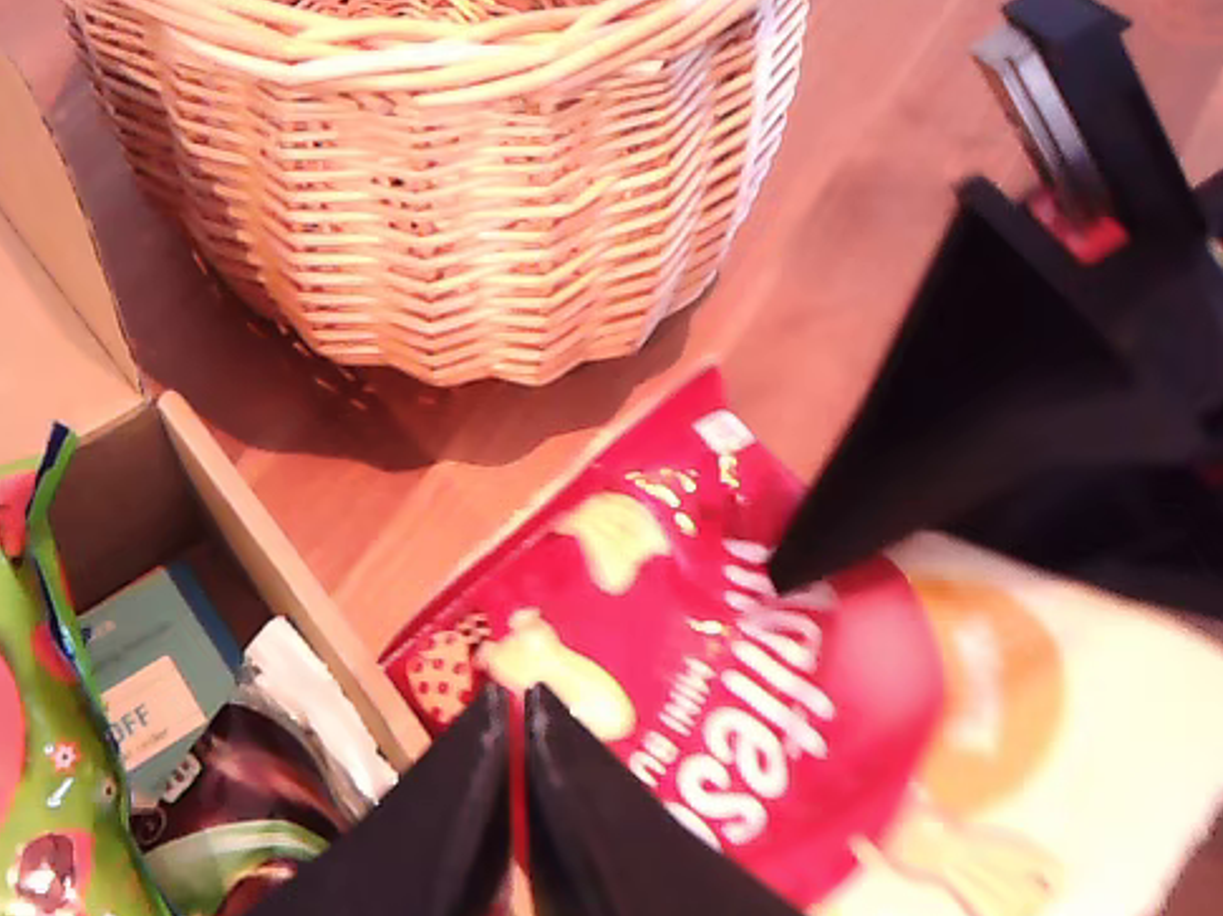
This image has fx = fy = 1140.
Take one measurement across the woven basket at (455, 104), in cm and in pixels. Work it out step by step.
Physical size ~ 16.9 cm
Edges: (114, 119), (782, 119)
Size in the image = 782 - 114 = 668 px
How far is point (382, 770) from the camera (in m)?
0.233
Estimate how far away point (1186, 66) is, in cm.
40.1
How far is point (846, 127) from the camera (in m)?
0.387
